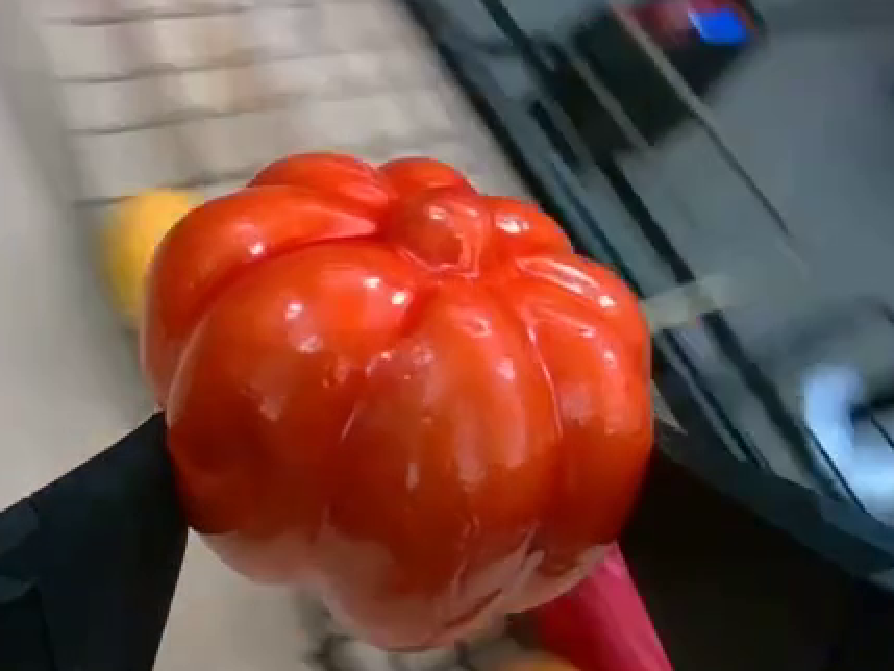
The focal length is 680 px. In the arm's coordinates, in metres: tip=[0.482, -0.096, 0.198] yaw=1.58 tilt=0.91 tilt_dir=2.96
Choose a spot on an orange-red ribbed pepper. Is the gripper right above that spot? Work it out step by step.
Orange-red ribbed pepper: at (401, 388)
Where the gripper would land: (417, 448)
Offset right in the image: about -0.012 m
Offset up in the image: about -0.005 m (measured parallel to the ground, though from here the point appears above the landing spot)
Image right, in the arm's axes = (cos(yaw), sin(yaw)) = (cos(1.58), sin(1.58)) = (-0.009, 1.000)
Image up, in the arm's axes = (-sin(yaw), cos(yaw)) = (-1.000, -0.009)
Move = offset right * image right + offset up * image up = -0.012 * (-0.009, 1.000) + (-0.005) * (-1.000, -0.009) = (0.005, -0.012) m
New position = tip + move = (0.482, -0.096) + (0.005, -0.012) = (0.487, -0.108) m
Distance to move = sqrt(0.005^2 + (-0.012)^2) = 0.013 m
Lined up (within 0.02 m)? 0.013 < 0.02, so yes
